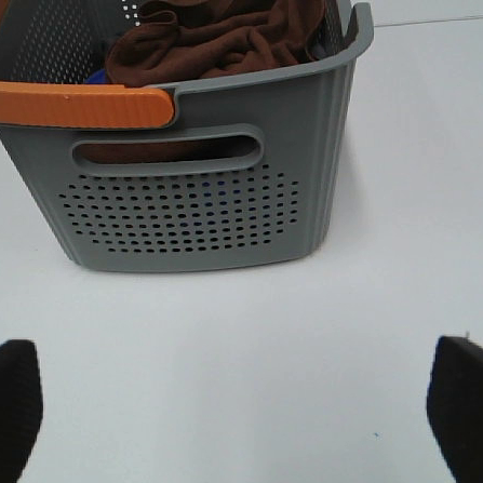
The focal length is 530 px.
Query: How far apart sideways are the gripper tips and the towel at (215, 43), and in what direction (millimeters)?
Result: 11 millimeters to the left
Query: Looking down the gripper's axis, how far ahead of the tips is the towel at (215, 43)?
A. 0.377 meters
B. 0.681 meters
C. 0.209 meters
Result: A
